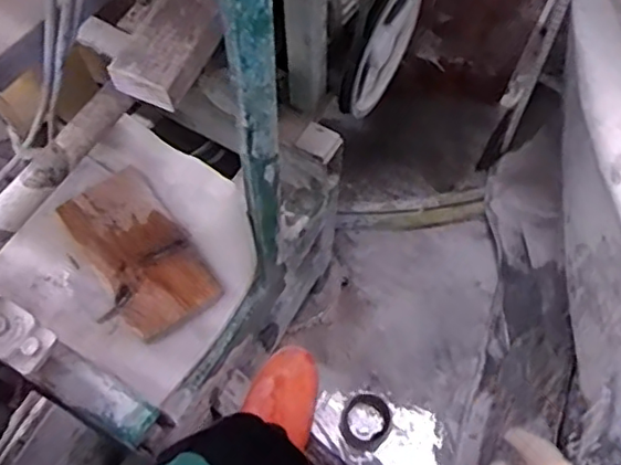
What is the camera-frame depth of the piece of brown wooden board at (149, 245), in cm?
91.8
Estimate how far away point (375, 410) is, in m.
1.189
